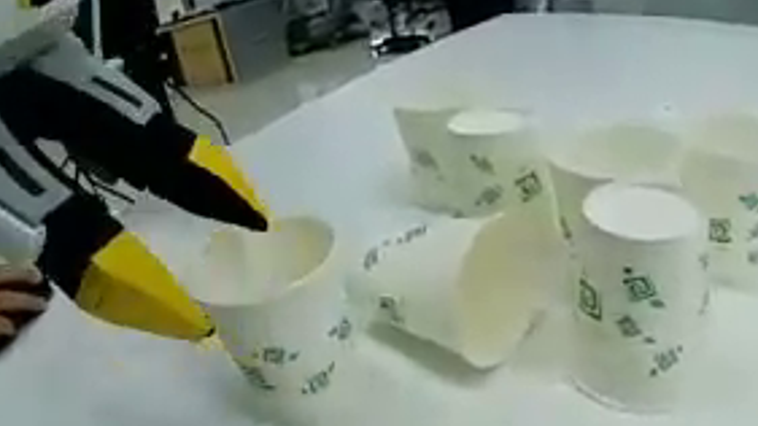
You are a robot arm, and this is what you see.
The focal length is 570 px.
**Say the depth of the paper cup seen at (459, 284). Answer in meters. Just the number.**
0.253

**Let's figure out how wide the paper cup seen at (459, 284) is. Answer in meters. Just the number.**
0.059

